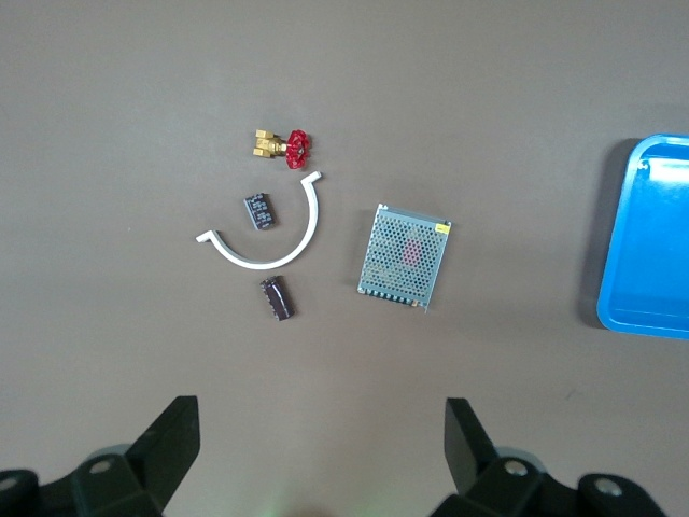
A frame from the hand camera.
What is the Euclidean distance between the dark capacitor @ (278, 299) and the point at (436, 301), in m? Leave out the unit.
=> 0.229
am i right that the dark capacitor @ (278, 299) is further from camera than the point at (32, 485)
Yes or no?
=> Yes.
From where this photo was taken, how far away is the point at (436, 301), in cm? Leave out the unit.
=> 60.9
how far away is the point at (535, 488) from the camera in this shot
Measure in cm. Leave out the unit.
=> 9.7
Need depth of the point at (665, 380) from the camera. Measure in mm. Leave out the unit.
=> 609
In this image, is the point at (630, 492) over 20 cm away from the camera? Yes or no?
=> No.
